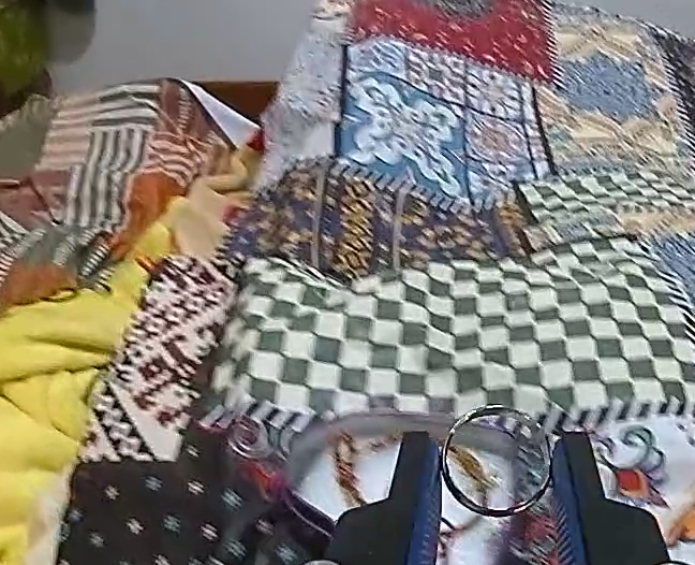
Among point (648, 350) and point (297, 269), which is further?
point (297, 269)

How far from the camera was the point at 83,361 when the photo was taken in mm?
414

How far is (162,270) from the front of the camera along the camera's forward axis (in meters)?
0.416

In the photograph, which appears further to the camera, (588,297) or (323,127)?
(323,127)

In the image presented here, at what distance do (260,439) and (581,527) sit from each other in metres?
0.228

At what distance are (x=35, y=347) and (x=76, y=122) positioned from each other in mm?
682

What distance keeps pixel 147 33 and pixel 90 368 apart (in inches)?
54.00

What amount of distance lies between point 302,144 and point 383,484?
0.399 m

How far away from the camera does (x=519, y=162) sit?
0.616m

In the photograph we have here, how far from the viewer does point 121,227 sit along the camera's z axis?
2.742ft

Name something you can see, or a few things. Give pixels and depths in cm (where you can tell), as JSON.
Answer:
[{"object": "patchwork bedspread", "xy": [606, 199], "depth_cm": 52.8}, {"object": "silver ring", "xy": [496, 462]}, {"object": "blurred round dish", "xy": [381, 446]}]

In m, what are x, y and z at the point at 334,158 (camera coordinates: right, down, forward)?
(-0.014, -0.107, 0.571)

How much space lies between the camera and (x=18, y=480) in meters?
0.348

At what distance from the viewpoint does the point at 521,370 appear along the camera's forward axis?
0.320m

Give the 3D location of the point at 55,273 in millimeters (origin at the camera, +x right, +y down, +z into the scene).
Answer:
(-332, -10, 691)

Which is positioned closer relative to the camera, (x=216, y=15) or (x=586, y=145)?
(x=586, y=145)

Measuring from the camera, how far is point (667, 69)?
27.54 inches

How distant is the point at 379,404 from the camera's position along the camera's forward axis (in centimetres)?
32.1
